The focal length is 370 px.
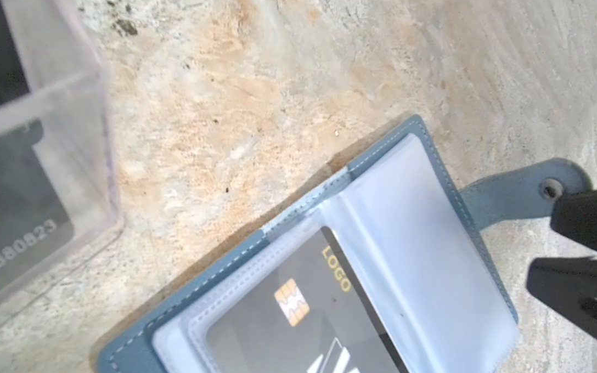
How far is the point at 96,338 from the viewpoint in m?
0.08

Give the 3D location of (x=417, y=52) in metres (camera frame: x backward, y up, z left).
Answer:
(-0.203, 0.060, -0.056)

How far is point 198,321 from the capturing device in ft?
0.29

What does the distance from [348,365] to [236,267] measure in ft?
0.15

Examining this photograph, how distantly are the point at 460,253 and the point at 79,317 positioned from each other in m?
0.15

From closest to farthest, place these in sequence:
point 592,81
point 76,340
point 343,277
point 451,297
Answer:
point 76,340 → point 343,277 → point 451,297 → point 592,81

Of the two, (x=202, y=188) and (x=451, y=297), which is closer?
(x=202, y=188)

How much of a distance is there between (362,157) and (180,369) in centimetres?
9.6

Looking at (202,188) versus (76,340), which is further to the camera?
(202,188)

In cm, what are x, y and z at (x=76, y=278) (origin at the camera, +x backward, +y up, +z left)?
(-8.2, -2.1, 5.5)

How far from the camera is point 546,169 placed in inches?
6.44

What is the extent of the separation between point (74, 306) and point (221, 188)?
52 millimetres

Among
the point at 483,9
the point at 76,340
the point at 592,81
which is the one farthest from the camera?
the point at 592,81

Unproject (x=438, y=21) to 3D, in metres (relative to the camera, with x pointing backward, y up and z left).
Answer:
(-0.223, 0.080, -0.071)

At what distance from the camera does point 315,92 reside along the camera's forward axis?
0.15 m

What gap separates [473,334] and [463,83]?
0.13 m

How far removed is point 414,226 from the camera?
0.15 m

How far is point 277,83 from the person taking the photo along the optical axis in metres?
0.14

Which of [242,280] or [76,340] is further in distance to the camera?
[242,280]

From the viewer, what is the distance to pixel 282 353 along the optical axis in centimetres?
9.9

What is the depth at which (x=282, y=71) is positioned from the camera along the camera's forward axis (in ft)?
0.47

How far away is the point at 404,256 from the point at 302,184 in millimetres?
46

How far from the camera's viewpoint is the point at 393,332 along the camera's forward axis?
12.8 cm
